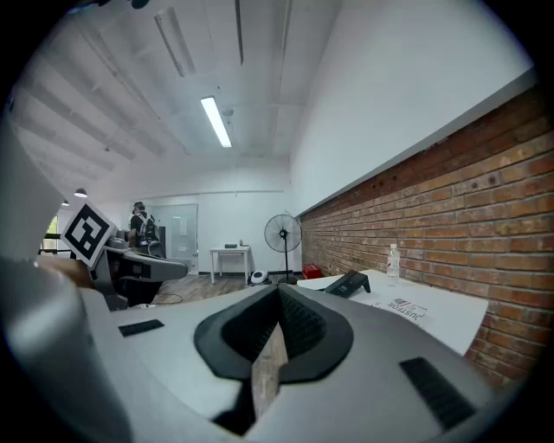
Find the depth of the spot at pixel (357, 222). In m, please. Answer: 1.07 metres
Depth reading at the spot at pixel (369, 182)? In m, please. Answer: 0.89 metres
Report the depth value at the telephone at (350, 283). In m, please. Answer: 0.54 metres
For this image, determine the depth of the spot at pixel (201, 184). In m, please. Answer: 3.21 metres
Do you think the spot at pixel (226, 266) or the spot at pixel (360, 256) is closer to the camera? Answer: the spot at pixel (360, 256)
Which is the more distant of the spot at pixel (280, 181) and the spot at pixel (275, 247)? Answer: the spot at pixel (280, 181)
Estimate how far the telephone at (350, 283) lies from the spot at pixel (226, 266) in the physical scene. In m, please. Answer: 3.07 metres
